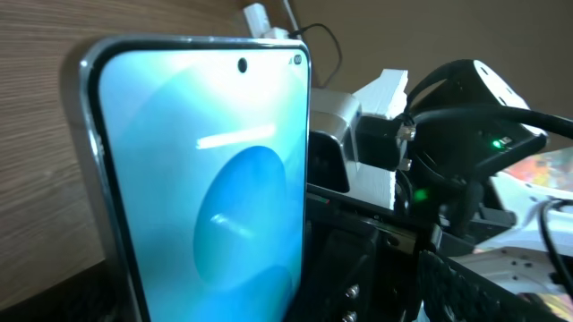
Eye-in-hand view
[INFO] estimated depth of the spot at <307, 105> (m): 0.090
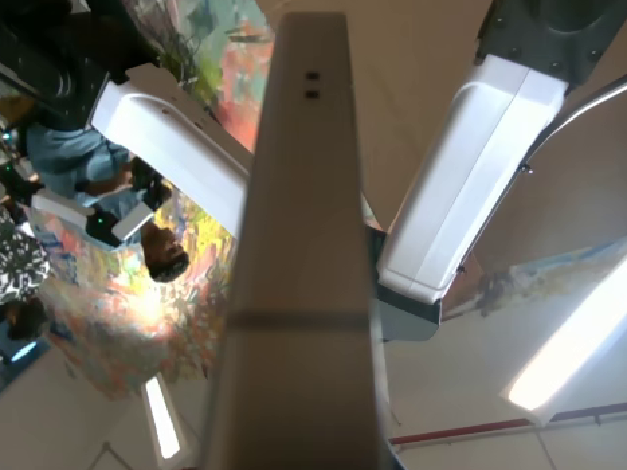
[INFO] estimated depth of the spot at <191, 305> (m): 3.198
